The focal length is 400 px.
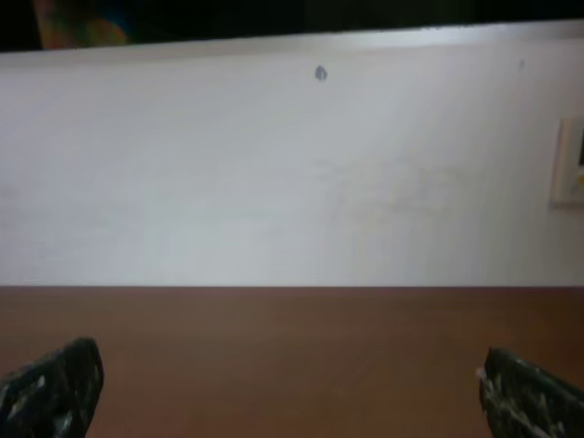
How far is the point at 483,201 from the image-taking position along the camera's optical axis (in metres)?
0.597

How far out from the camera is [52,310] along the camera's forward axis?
2.002 ft

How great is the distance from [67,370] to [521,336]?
0.549m

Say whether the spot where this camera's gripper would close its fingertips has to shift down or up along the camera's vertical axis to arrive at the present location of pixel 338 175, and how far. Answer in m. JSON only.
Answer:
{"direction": "up", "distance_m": 0.101}

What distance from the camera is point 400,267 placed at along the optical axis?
0.638 meters

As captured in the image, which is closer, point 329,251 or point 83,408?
point 83,408

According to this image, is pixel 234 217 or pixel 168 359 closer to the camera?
pixel 168 359

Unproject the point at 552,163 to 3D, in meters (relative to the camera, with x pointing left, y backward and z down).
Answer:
(-0.384, -0.572, -0.081)

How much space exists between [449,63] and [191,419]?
54.7cm

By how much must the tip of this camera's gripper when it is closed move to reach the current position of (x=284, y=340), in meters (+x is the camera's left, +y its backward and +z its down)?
(0.011, -0.417, 0.122)

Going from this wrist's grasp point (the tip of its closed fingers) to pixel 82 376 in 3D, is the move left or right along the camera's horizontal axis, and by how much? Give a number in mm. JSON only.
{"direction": "left", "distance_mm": 46}

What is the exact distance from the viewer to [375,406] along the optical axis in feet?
1.284

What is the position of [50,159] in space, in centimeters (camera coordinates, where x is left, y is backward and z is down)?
(39.0, -63.7, -9.5)

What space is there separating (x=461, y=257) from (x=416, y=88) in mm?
273

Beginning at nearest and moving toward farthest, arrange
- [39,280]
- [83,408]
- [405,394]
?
[83,408], [405,394], [39,280]

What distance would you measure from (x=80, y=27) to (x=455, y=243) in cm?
68.2

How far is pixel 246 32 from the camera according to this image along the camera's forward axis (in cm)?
60.5

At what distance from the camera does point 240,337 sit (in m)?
0.519

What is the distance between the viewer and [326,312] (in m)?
0.577

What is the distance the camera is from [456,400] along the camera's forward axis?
394mm

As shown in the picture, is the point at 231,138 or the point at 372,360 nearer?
the point at 372,360

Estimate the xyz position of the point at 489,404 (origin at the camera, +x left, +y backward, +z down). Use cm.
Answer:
(-4.6, -9.1, 4.3)

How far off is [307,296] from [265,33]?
1.354 feet

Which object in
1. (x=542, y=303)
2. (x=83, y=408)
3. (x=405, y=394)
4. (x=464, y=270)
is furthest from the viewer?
(x=464, y=270)

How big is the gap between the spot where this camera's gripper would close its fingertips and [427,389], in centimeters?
37.6

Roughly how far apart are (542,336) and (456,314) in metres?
0.105

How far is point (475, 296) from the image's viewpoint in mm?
604
